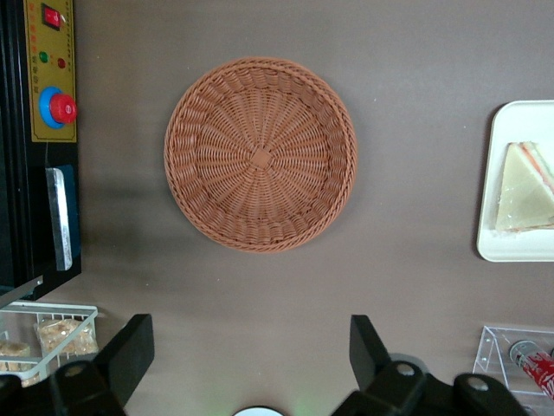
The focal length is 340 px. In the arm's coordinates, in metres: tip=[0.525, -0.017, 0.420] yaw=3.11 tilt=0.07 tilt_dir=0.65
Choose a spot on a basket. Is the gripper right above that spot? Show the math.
Basket: at (260, 155)
Where the gripper would land: (283, 193)
Error right in the image ~ -0.038 m
Error up in the image ~ 0.063 m
Image right, in the arm's axes = (cos(yaw), sin(yaw)) = (cos(3.11), sin(3.11)) = (-1.000, 0.032)
Image up, in the arm's axes = (-sin(yaw), cos(yaw)) = (-0.032, -1.000)
Move = error right * image right + error up * image up = -0.038 * (-1.000, 0.032) + 0.063 * (-0.032, -1.000) = (0.036, -0.064) m
Goal = tip + move = (0.525, -0.017) + (0.036, -0.064) = (0.561, -0.081) m
Length of the move = sqrt(0.036**2 + (-0.064)**2) = 0.073 m
Lined up (within 0.02 m)? 0.073 >= 0.02, so no
